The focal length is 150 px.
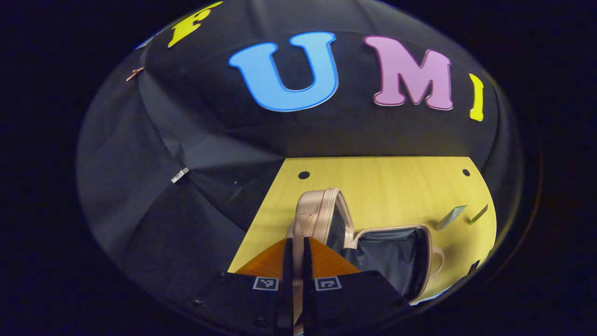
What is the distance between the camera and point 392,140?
51.8 cm

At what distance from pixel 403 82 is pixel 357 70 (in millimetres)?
153

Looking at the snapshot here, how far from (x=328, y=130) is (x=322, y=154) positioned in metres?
0.175

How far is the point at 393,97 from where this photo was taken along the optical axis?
0.356 meters

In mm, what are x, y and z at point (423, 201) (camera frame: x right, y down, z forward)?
(470, 129, 401)

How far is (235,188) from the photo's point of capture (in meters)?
0.743

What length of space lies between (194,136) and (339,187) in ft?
2.436

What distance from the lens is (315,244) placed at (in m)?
0.124

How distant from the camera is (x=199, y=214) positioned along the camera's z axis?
1.954 ft

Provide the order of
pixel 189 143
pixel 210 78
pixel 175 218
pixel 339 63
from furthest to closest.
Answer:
pixel 189 143, pixel 175 218, pixel 210 78, pixel 339 63

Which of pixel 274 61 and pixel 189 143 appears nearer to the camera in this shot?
pixel 274 61

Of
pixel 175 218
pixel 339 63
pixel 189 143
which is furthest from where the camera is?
pixel 189 143

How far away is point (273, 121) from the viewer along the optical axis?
1.839 ft

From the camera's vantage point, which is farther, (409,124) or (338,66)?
(409,124)

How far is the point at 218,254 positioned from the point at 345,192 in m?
0.723

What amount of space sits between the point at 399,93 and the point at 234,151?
76.7 cm

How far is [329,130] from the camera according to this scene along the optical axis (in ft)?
1.810

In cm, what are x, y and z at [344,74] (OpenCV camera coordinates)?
(13.8, -32.3, 33.7)

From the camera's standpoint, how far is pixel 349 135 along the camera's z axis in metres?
0.555

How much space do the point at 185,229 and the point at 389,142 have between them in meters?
1.019

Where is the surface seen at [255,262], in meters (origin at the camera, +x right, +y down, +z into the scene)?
(-0.032, 0.078, 0.089)

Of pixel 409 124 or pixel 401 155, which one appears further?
pixel 401 155

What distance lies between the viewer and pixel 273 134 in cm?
62.7
